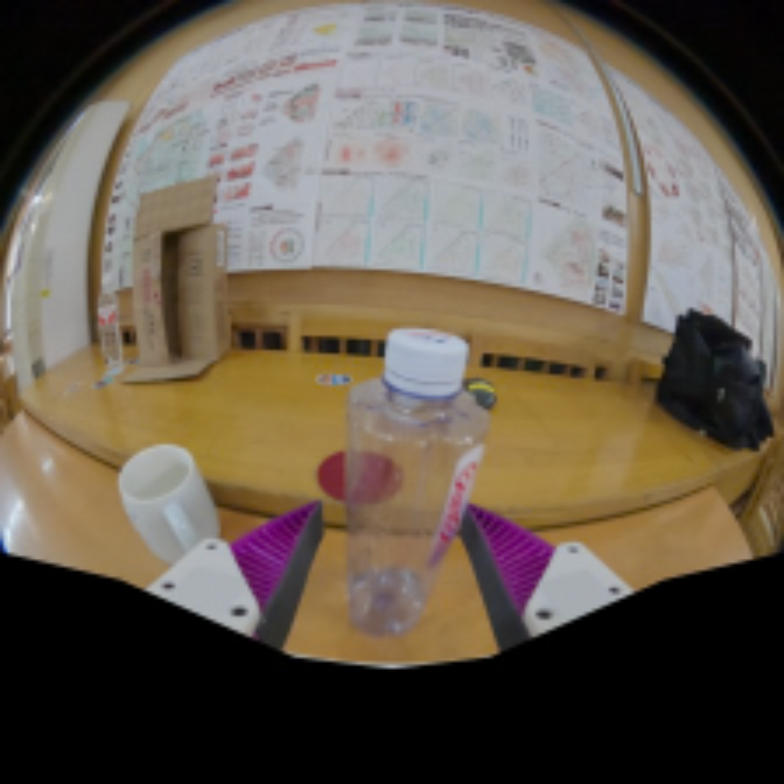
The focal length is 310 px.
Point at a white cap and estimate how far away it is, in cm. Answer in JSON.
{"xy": [421, 362], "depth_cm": 11.2}
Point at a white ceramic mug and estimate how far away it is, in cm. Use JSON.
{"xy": [176, 498], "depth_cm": 18.3}
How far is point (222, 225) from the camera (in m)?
0.506
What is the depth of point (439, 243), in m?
0.619
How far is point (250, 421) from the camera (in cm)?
38.9
